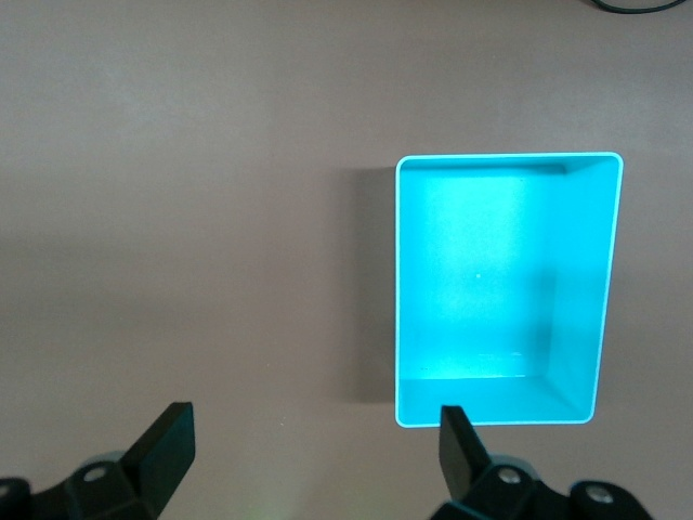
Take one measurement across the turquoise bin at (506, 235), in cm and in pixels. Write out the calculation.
Real size ≈ 25.0 cm
Opposite edges: (396, 289), (607, 289)
Apparent size = 607 - 396 = 211 px
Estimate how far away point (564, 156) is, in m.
0.452
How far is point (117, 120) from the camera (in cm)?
53.0
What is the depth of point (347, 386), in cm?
60.4
